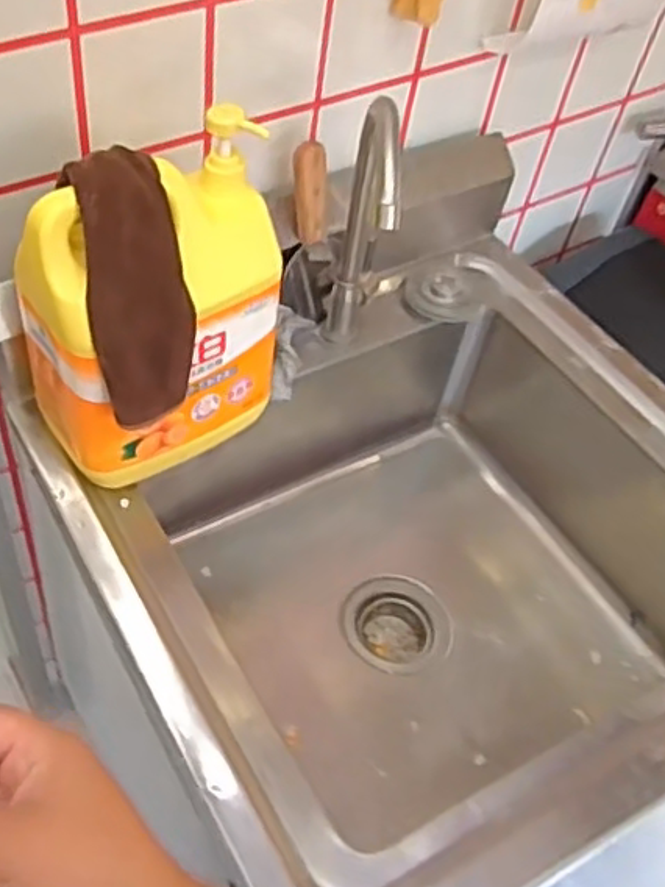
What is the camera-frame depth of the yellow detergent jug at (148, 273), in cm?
71.6
